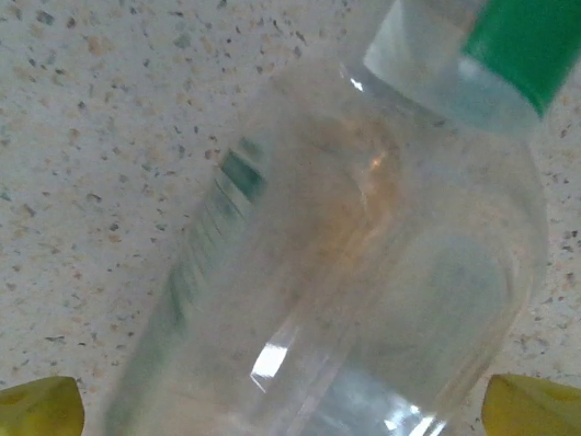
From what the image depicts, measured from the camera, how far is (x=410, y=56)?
0.387 ft

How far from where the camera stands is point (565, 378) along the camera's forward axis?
131 millimetres

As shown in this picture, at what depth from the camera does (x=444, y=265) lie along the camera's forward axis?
12.6 centimetres

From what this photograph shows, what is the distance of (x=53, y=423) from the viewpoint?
0.080 meters

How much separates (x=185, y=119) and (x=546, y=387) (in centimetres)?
10.8

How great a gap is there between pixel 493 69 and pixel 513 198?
0.036 metres

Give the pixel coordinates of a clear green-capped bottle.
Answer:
(351, 268)

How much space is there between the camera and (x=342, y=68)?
0.391 feet

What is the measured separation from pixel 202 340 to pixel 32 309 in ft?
0.189

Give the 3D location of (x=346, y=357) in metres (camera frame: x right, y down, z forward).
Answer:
(0.018, 0.044, 0.133)

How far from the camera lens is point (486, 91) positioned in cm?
11.8

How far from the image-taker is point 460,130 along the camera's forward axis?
0.395 ft

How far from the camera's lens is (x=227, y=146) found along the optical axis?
124mm

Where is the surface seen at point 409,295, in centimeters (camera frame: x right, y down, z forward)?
(3.5, 2.3, 12.9)
